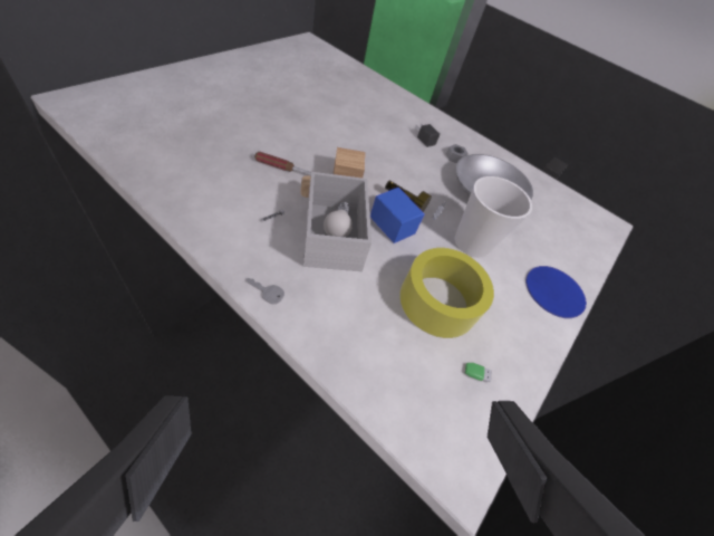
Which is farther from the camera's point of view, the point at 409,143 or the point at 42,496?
the point at 409,143

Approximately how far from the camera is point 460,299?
480 mm

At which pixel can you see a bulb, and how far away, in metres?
(338, 221), 0.471 metres

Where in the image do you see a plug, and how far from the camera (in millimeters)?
(478, 372), 412 millimeters

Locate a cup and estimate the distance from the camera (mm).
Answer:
(486,222), 470 mm

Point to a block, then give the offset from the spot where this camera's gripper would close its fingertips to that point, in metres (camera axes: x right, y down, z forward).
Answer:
[396, 214], offset (0.059, -0.125, 0.358)

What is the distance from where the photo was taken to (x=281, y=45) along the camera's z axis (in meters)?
0.827

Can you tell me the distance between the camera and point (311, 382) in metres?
0.393

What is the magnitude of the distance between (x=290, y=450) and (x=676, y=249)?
2.254 m

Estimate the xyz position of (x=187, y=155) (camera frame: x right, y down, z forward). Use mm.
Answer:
(-254, -169, 551)

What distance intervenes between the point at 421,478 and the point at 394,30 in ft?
6.251

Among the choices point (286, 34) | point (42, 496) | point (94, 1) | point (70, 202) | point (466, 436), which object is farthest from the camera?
point (70, 202)

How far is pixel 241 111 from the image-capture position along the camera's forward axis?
64.5 cm

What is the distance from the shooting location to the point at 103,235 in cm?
81.5

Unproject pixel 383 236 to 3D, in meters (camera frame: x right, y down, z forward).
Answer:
(0.038, -0.046, 0.524)

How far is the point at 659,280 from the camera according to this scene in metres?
1.824

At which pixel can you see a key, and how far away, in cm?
(268, 292), 43.0 cm

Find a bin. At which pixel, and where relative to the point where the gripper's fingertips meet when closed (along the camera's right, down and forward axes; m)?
(327,202), offset (-0.037, -0.149, 0.397)

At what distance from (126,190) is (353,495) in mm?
964

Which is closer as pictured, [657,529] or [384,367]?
[384,367]

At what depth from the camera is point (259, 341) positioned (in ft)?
4.107

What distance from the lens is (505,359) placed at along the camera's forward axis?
0.438 meters

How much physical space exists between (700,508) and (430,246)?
45.4 centimetres
